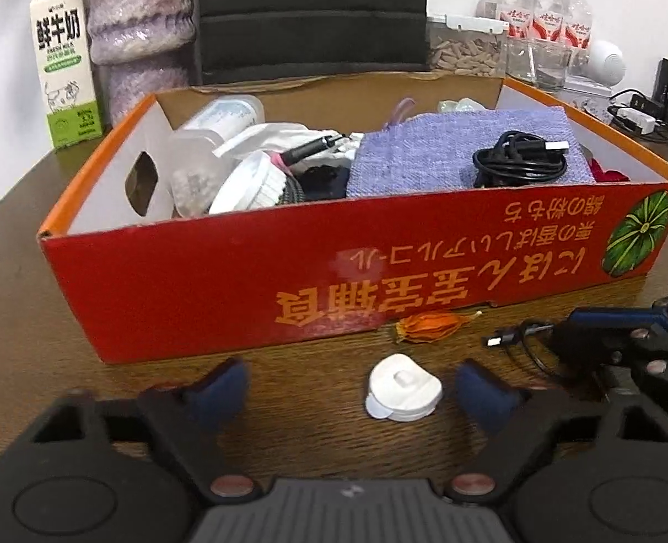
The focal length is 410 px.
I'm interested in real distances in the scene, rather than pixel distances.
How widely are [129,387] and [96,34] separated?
412 mm

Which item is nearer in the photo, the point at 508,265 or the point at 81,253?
the point at 81,253

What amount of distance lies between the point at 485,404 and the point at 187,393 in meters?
0.09

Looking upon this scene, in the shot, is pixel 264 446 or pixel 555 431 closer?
pixel 555 431

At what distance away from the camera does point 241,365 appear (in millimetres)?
140

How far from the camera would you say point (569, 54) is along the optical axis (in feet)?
1.59

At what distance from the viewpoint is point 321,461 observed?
13.6 cm

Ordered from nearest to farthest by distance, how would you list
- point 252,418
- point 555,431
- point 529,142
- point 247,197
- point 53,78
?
1. point 555,431
2. point 252,418
3. point 247,197
4. point 529,142
5. point 53,78

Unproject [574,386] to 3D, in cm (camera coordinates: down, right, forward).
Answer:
(5.1, 10.5, 15.4)

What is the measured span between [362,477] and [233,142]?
15.8cm

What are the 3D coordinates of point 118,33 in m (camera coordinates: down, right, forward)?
(-0.256, -0.239, 0.350)

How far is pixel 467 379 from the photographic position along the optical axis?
0.429ft

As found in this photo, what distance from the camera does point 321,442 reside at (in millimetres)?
143

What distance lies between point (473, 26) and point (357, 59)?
0.15 meters

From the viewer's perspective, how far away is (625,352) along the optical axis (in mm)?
127

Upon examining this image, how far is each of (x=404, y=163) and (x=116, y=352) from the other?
0.587 ft

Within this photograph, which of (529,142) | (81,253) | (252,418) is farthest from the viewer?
(529,142)

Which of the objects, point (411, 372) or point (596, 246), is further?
point (596, 246)

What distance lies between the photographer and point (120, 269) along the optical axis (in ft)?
0.45

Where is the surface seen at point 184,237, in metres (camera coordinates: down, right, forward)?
(-0.011, -0.051, 0.133)

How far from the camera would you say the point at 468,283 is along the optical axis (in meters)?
0.18

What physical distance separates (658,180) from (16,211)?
515 mm

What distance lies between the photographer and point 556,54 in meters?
0.48
